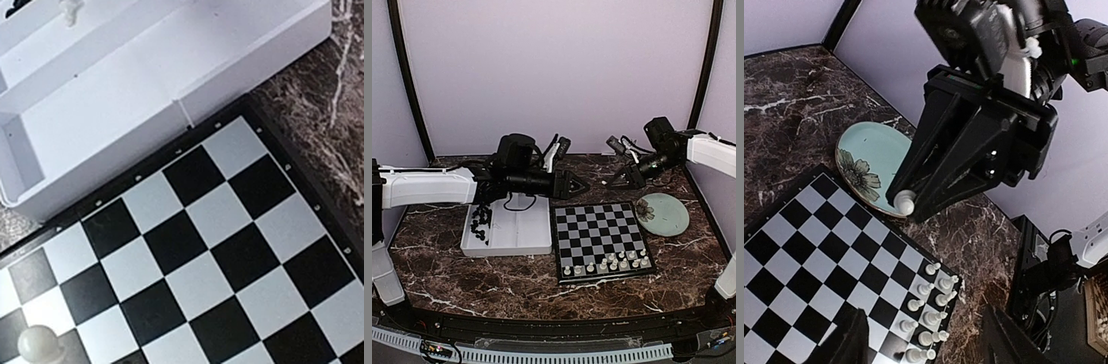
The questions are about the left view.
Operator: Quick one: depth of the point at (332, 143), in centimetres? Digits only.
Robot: 29.9
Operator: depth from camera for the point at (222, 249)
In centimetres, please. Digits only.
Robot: 27.5
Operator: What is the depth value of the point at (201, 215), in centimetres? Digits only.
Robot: 28.7
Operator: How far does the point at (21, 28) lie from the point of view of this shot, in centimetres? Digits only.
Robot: 39.4
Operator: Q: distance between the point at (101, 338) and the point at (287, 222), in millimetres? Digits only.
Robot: 131
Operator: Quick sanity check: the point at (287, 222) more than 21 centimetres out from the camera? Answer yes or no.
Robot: yes
